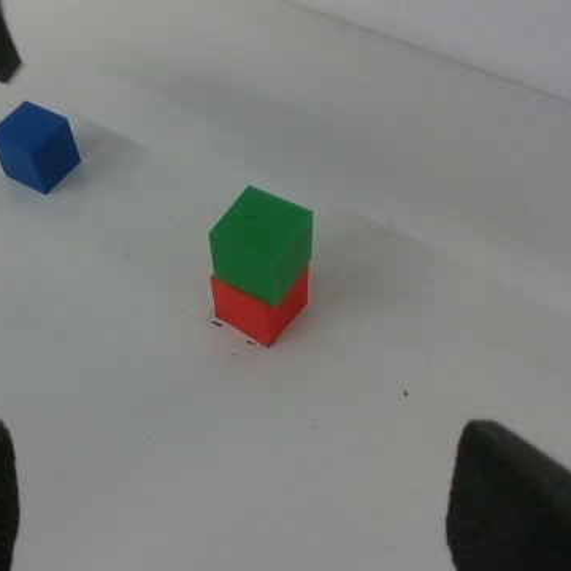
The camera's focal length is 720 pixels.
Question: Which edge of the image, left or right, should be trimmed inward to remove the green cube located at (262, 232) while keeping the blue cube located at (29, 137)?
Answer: right

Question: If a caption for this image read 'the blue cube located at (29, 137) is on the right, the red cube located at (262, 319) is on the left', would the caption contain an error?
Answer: yes

